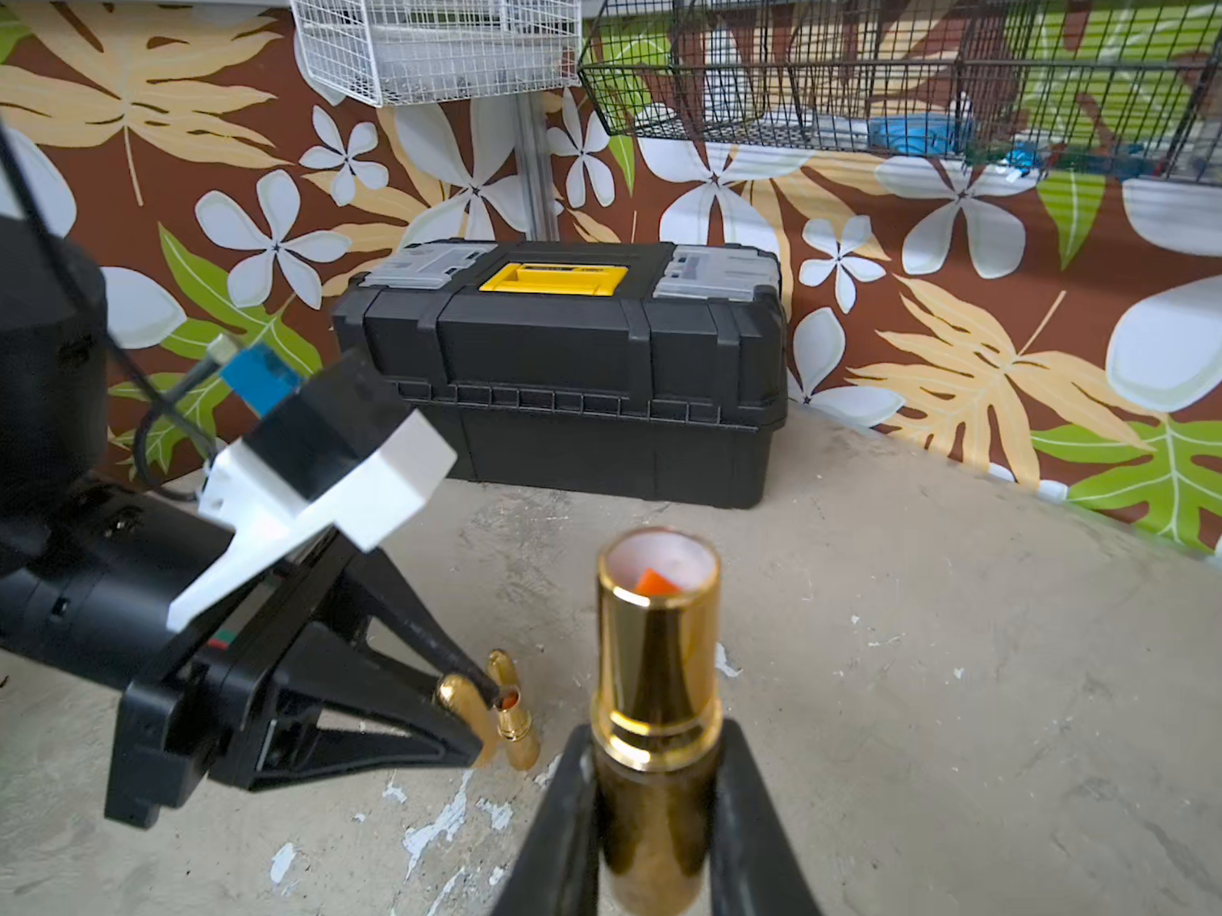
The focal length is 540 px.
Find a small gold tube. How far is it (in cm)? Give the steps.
Position in the image: (658, 699)
Endpoints: (591, 724), (720, 724)
Span in the image = 720 - 591 = 129 px
True span ≈ 1.8 cm
Depth = focal length · true span / span in the image = 540 · 1.8 / 129 = 7.5 cm
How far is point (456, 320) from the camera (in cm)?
45.2
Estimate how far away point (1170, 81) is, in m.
0.372
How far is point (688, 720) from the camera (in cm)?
7.4
